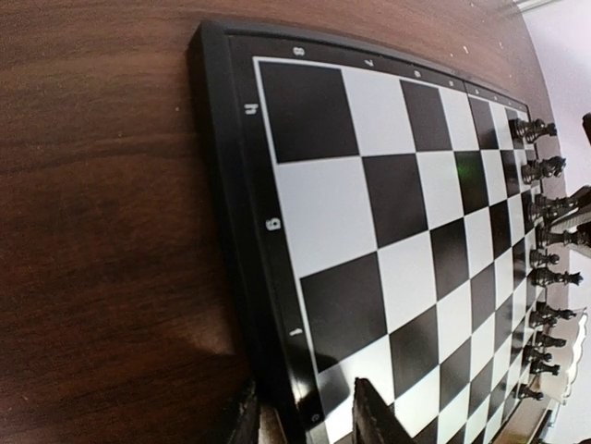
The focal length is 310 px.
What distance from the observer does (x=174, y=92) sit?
0.263ft

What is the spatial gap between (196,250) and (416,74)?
0.12 m

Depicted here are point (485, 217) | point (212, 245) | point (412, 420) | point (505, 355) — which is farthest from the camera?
point (505, 355)

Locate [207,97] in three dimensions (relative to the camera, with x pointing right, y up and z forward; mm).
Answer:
(-27, 37, 78)

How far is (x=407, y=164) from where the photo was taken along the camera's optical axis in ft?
0.38

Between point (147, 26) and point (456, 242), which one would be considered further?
point (456, 242)

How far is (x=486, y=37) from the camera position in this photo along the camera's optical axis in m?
0.22

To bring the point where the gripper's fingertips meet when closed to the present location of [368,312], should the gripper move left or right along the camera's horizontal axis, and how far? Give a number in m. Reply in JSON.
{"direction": "right", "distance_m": 0.021}

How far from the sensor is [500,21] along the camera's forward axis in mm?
257

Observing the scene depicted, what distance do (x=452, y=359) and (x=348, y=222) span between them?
0.319 feet

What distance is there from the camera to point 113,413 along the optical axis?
0.07m

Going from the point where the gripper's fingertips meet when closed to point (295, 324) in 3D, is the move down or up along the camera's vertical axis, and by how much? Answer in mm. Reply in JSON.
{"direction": "up", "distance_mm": 26}

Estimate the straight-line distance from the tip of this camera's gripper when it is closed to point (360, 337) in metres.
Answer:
0.03

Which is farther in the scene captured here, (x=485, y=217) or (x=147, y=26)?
(x=485, y=217)

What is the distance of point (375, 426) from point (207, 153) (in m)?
0.09

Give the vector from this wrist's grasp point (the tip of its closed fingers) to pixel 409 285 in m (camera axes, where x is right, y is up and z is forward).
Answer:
(0.040, 0.032, 0.022)

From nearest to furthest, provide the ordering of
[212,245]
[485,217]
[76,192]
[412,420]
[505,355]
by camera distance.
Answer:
1. [76,192]
2. [212,245]
3. [412,420]
4. [485,217]
5. [505,355]

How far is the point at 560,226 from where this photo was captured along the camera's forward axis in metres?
0.21

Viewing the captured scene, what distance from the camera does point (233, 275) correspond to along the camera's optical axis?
0.09 metres

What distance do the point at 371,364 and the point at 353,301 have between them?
1.06 inches

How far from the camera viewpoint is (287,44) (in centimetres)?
9.1

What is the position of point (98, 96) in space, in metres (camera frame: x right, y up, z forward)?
(-0.057, 0.037, 0.068)

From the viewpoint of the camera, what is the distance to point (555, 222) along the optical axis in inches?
8.70

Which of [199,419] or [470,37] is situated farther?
[470,37]

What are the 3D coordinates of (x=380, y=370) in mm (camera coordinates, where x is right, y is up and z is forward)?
(29, -52, 106)

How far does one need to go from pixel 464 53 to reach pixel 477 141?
0.09 metres

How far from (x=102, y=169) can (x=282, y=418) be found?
91 mm
